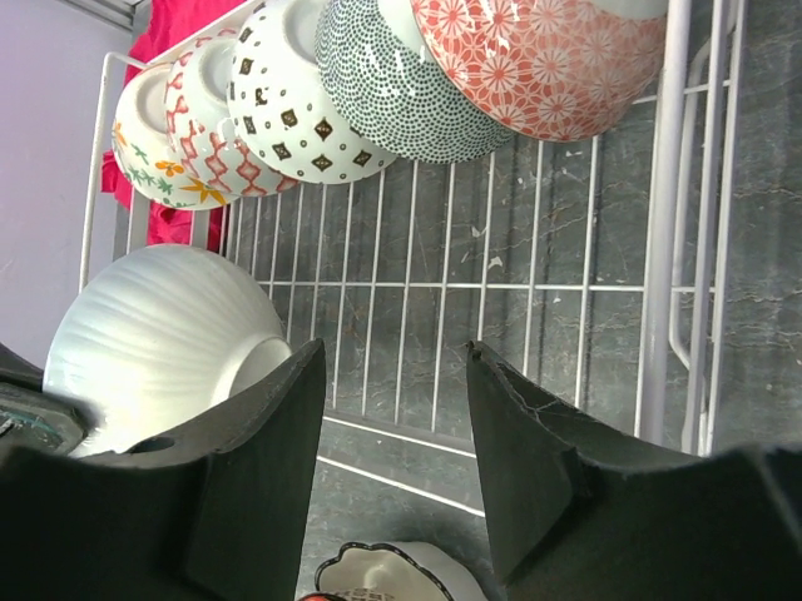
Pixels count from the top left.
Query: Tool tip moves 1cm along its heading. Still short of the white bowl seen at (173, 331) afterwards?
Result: yep
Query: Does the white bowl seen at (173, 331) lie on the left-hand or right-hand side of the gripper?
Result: left
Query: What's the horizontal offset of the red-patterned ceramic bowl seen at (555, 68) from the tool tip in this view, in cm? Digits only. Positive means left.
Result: -5.5
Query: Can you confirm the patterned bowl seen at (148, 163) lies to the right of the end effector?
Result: nope
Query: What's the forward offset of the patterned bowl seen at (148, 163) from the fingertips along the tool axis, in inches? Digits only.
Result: 8.5
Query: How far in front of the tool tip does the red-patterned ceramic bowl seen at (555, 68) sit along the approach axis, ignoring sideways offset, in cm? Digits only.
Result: 8.6
